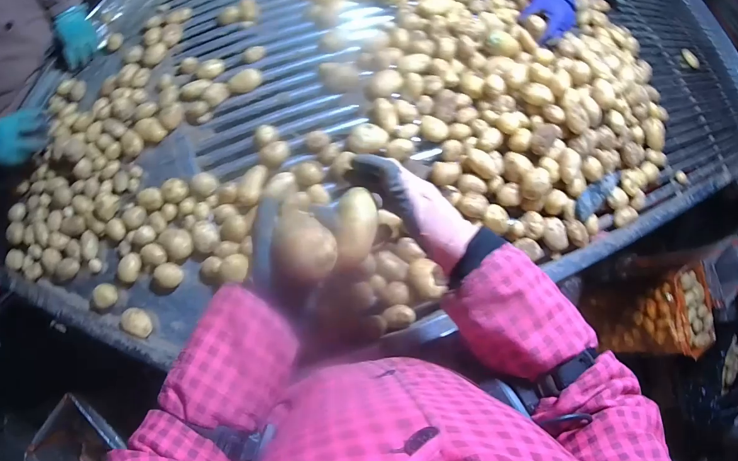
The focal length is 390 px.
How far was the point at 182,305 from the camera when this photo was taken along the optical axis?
53.3 cm

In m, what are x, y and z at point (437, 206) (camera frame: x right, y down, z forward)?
(0.066, -0.023, 0.367)

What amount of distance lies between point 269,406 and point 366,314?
22.9cm

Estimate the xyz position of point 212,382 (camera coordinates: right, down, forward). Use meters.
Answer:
(-0.136, 0.130, 0.300)

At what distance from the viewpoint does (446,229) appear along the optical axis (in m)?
0.362

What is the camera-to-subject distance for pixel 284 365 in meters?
0.347

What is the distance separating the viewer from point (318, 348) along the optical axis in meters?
0.518

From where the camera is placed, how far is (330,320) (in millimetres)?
520

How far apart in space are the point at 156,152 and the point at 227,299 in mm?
417

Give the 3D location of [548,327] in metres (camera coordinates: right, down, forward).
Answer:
(0.163, 0.082, 0.314)

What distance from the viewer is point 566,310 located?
32.3 cm

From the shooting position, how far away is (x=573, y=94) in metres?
0.589

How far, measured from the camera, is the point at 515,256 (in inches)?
13.64

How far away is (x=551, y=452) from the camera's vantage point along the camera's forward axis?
7.26 inches
